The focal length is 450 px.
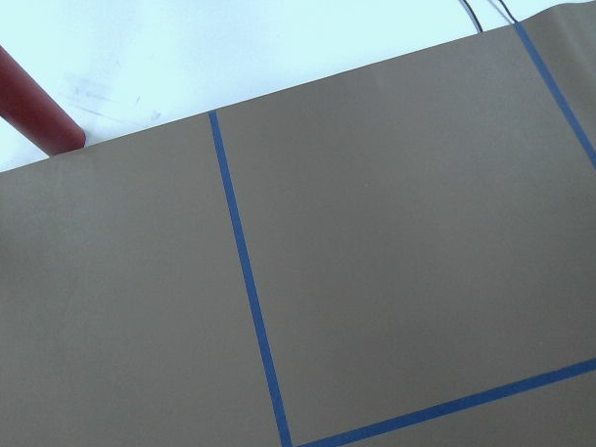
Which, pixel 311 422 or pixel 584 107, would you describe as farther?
pixel 584 107

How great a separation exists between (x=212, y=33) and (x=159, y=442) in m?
0.598

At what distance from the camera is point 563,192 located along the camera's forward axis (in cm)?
49.0

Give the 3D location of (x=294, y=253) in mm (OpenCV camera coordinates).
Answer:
(-4, 33, 494)

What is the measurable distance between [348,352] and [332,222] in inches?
5.51

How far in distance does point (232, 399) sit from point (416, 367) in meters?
0.184

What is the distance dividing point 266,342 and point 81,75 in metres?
0.545

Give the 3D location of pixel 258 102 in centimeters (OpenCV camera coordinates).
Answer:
(-4.9, -15.1, 56.7)

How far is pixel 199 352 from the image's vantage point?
467mm

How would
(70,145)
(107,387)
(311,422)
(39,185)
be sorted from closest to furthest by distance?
(311,422), (107,387), (39,185), (70,145)

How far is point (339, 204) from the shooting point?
1.670 ft

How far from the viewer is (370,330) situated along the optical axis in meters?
0.459

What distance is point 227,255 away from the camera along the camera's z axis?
0.501 meters

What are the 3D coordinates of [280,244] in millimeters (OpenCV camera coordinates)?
(-19, 23, 500)

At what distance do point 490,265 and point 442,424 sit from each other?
0.166 m

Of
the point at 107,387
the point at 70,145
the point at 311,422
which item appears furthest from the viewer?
the point at 70,145

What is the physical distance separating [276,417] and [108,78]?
576 mm

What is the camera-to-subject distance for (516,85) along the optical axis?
0.541 metres

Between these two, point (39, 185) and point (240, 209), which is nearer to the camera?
point (240, 209)

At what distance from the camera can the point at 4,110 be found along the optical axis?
511 millimetres

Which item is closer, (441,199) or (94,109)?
(441,199)

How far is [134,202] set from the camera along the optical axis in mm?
534

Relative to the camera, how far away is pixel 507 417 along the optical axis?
42.0cm
